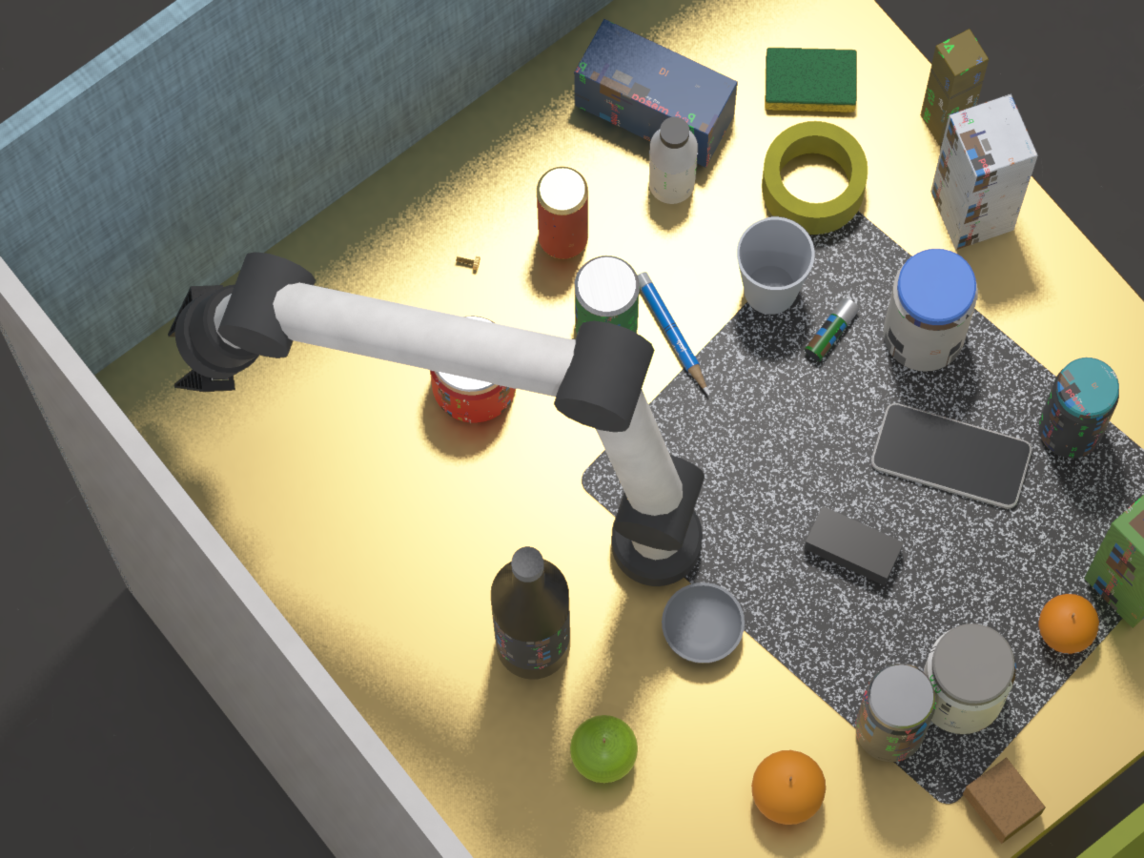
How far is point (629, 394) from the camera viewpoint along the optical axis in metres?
3.02

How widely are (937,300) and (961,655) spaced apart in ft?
1.18

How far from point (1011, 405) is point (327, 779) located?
801 millimetres

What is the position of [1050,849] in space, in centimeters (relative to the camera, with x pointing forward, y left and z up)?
(414.4, -57.9, -51.0)

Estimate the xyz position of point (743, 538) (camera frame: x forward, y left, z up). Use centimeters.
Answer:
(349.2, -17.5, -11.1)

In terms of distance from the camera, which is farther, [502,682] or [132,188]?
[502,682]

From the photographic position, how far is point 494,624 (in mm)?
3345

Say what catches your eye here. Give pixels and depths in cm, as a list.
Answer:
- cup (774, 263): 357.5 cm
- box (1004, 800): 336.9 cm

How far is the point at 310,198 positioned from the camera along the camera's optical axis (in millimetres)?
3559

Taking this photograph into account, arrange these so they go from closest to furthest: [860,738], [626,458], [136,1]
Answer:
1. [626,458]
2. [860,738]
3. [136,1]

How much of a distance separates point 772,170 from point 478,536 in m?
0.49

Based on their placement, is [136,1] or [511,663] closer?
[511,663]

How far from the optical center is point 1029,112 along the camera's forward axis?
174.94 inches

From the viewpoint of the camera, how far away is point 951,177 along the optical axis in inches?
137.62

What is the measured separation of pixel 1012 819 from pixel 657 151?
76.8cm

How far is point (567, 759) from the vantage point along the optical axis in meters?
3.42

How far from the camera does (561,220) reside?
11.421ft

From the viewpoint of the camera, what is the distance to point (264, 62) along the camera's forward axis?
3206 mm
